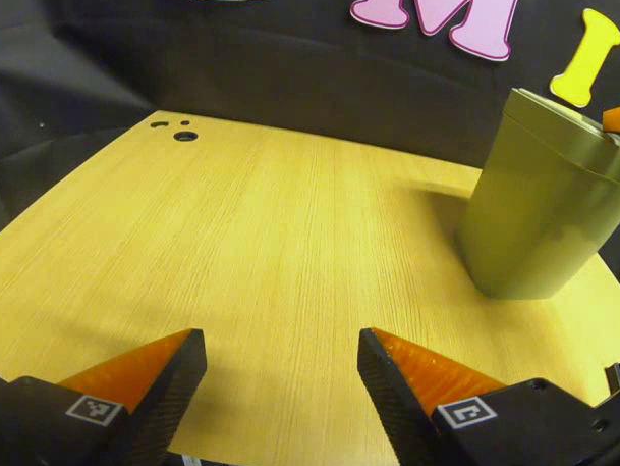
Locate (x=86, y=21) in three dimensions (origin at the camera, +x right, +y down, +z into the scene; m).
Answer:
(-0.495, -0.519, 0.448)

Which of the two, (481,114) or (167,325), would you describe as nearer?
(167,325)

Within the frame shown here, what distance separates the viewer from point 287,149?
690 millimetres

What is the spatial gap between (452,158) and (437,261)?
0.410 metres

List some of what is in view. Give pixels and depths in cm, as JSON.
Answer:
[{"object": "wooden desk", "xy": [259, 244], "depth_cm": 43.8}, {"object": "olive-green garbage bin", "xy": [544, 223], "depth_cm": 31.9}]

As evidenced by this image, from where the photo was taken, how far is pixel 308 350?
32.1cm

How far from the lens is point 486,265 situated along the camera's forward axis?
0.417 m

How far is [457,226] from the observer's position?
1.817ft

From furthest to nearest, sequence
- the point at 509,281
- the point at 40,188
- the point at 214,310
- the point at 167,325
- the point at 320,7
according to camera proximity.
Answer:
1. the point at 40,188
2. the point at 320,7
3. the point at 509,281
4. the point at 214,310
5. the point at 167,325

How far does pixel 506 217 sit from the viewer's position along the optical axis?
0.376 metres

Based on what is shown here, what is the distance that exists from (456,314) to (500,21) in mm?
637

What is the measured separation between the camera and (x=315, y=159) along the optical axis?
67.2cm

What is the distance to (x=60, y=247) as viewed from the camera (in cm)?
33.8

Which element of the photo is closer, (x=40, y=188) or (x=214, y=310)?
(x=214, y=310)

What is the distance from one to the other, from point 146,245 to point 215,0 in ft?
1.764

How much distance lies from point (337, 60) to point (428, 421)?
2.217ft

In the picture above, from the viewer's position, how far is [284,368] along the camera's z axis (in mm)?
297

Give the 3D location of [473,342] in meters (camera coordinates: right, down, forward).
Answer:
(0.208, 0.162, 0.357)
